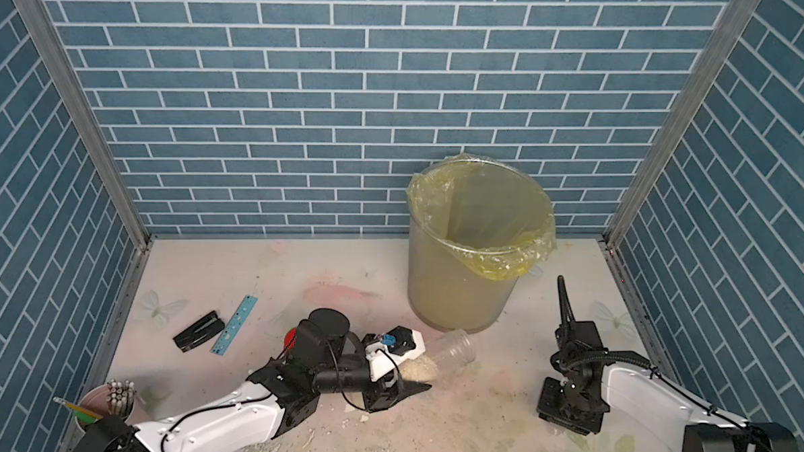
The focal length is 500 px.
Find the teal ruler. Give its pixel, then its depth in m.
(227, 335), 1.051 m
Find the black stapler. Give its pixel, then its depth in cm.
(209, 325), 103.8 cm
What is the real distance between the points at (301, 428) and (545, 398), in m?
0.44
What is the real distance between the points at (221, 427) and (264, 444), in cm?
40.0
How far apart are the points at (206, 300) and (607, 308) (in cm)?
89.7
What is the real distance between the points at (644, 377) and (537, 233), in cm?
33.0
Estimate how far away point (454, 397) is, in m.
0.97
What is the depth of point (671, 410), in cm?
53.5
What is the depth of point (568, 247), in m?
1.23
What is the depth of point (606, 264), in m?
1.20
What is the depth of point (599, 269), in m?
1.19
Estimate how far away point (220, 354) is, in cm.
102.3
